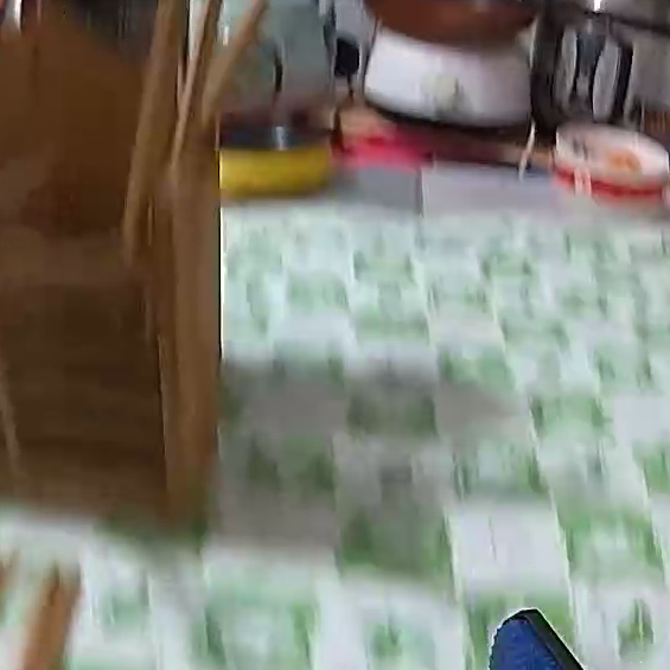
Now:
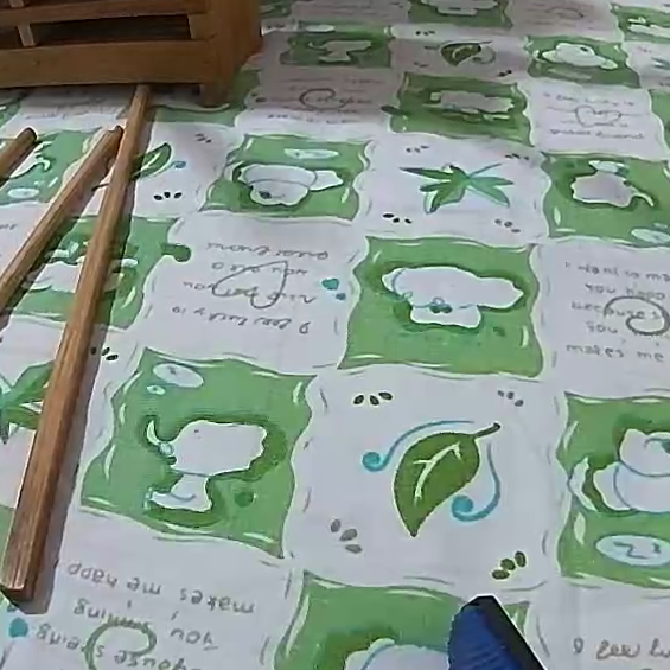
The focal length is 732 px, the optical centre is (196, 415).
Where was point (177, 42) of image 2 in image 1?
[149, 477]
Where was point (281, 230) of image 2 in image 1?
out of view
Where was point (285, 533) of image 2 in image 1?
out of view
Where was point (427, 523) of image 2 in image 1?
out of view
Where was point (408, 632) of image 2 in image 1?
out of view
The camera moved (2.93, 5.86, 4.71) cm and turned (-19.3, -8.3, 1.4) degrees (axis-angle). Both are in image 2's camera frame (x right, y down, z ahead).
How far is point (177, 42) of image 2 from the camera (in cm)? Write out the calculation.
Match in image 1: (149, 477)
Lens distortion: too large to triangulate
Depth by eye ~ 22.6 cm
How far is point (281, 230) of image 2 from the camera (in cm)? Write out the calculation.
Match in image 1: out of view, so can't triangulate
Depth by eye ~ 18.8 cm
